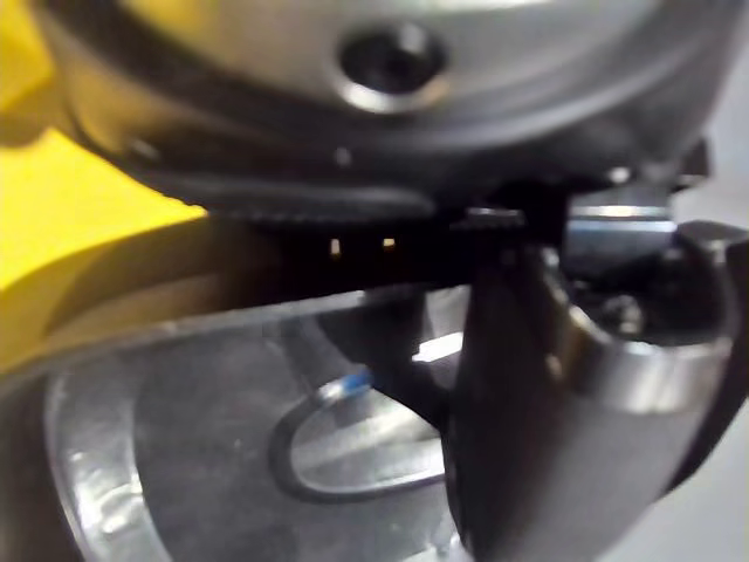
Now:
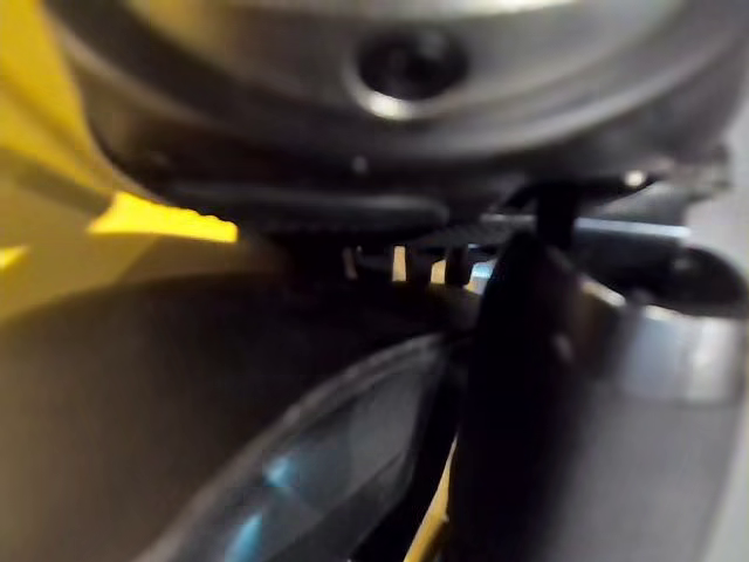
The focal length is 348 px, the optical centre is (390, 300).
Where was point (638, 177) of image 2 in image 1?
moved
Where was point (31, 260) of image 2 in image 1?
[35, 274]
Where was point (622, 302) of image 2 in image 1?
moved
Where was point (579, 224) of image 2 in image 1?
moved
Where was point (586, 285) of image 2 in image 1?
moved
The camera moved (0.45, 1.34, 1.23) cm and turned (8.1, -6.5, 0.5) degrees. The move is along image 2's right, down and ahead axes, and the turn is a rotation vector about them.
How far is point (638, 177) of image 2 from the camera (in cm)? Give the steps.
Match in image 1: it moved, so can't triangulate
Depth by eye ≈ 4.5 cm
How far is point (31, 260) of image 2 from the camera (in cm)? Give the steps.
Match in image 1: (35, 274)
Lens distortion: small
Without the rotation = (35, 274) rotated by (-8.1, 6.5, -0.5) degrees = (107, 326)
Disparity in x = 107 - 31 = 76 px
Pixels from centre = 107 - 390 = -283 px
Depth = (focal length · move right - pixels from centre · move ahead) / disparity = (348 · 0.45 - (-283) · 1.23) / 76 = (156.6 - (-348.09)) / 76 = 504.69 / 76 = 6.6 cm
